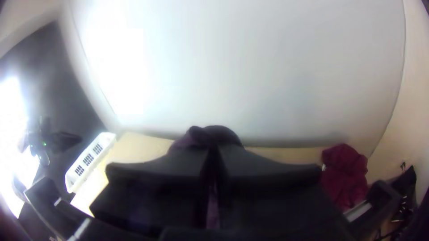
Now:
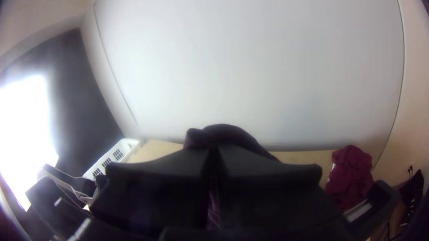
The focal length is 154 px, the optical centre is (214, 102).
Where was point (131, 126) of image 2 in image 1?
[110, 119]
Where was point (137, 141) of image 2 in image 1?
[114, 135]
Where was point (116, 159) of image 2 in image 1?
[96, 154]
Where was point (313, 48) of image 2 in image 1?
[302, 30]
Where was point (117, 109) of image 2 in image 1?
[97, 101]
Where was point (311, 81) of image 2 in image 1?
[299, 68]
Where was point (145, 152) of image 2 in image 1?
[123, 146]
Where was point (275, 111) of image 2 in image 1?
[255, 103]
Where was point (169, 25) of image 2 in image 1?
[138, 10]
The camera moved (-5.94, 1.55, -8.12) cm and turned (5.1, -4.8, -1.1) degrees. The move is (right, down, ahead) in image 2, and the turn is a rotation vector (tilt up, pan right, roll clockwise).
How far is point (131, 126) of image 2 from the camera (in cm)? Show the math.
Same point in image 1: (110, 119)
Lens distortion: too large to triangulate
Estimated depth ≈ 138.0 cm
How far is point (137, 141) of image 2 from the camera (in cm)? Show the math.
Same point in image 1: (114, 135)
Lens distortion: too large to triangulate
Estimated depth ≈ 99.2 cm
